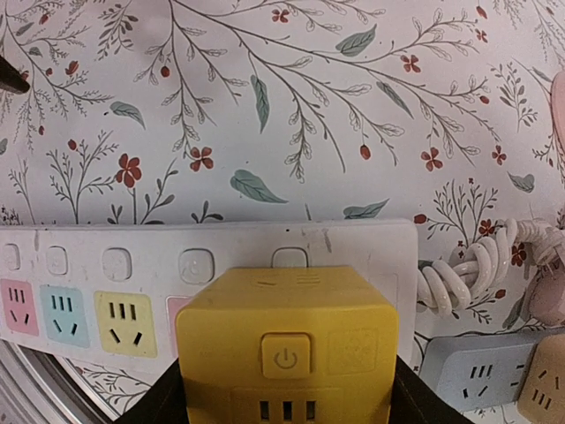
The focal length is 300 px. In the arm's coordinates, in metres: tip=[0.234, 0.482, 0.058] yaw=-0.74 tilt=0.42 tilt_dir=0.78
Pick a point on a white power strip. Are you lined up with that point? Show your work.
White power strip: at (56, 267)
Spot straight below the gripper: (287, 365)
Gap right in the picture: about -0.123 m
Gap up in the picture: about 0.024 m
Picture right, in the arm's axes = (cos(yaw), sin(yaw)) = (cos(-0.74), sin(-0.74)) = (0.738, -0.674)
Picture up, in the arm's axes = (-sin(yaw), cos(yaw)) = (0.674, 0.738)
Move = gap right * picture right + gap up * picture up = -0.123 * (0.738, -0.674) + 0.024 * (0.674, 0.738) = (-0.075, 0.101) m
Target = tip + move = (0.234, 0.482) + (-0.075, 0.101) = (0.159, 0.583) m
Length of the move = sqrt((-0.075)^2 + 0.101^2) = 0.126 m
Lined up (within 0.02 m)? 0.126 >= 0.02, so no
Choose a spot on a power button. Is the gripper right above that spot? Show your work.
Power button: at (285, 352)
Spot straight below the gripper: (287, 365)
Gap right in the picture: about -0.001 m
Gap up in the picture: about 0.018 m
Picture right, in the arm's axes = (cos(yaw), sin(yaw)) = (cos(-0.74), sin(-0.74)) = (0.738, -0.674)
Picture up, in the arm's axes = (-sin(yaw), cos(yaw)) = (0.674, 0.738)
Move = gap right * picture right + gap up * picture up = -0.001 * (0.738, -0.674) + 0.018 * (0.674, 0.738) = (0.011, 0.014) m
Target = tip + move = (0.234, 0.482) + (0.011, 0.014) = (0.245, 0.496) m
Length of the move = sqrt(0.011^2 + 0.014^2) = 0.018 m
Lined up (within 0.02 m)? 0.018 < 0.02, so yes
